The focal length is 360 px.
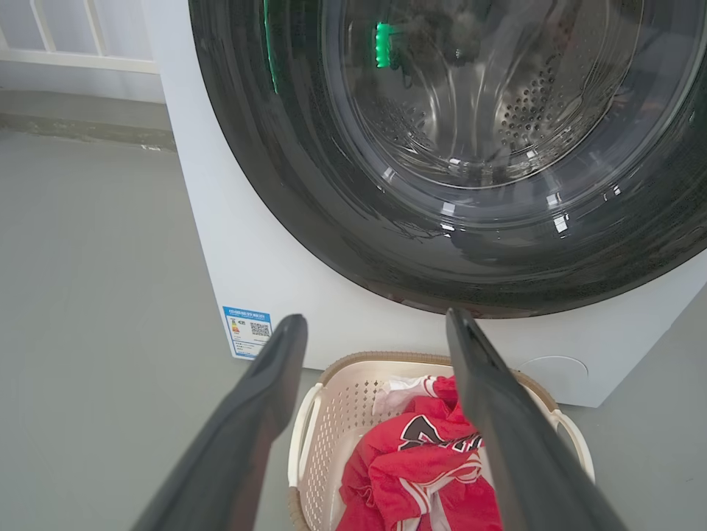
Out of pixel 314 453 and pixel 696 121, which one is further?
pixel 314 453

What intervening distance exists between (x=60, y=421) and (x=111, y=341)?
0.126 meters

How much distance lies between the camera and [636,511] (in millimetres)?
409

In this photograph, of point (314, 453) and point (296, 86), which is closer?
point (296, 86)

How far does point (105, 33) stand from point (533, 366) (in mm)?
1151

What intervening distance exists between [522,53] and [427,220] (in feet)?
0.523

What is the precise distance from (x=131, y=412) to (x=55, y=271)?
0.339m

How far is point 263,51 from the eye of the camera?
0.885 ft

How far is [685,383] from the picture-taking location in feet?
1.809

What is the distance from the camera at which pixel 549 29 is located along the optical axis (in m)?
0.248

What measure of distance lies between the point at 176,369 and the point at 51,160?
2.464 feet

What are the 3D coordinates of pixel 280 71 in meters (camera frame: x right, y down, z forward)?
(-0.057, -0.151, 0.280)

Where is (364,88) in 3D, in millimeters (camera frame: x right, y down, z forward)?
(9, -151, 304)

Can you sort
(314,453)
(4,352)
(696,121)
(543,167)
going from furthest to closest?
(4,352) > (314,453) > (543,167) > (696,121)

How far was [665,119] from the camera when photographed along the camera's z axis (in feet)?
0.811

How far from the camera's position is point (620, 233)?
30.0cm

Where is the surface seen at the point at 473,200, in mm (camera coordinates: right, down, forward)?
(117, -63, 342)

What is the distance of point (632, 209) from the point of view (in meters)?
0.287

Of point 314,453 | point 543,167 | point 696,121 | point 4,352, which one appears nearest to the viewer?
point 696,121

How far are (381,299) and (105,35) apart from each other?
96.4 cm

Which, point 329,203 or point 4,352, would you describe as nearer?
point 329,203

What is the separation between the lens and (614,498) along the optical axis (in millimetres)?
420

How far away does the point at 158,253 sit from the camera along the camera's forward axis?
0.724 m
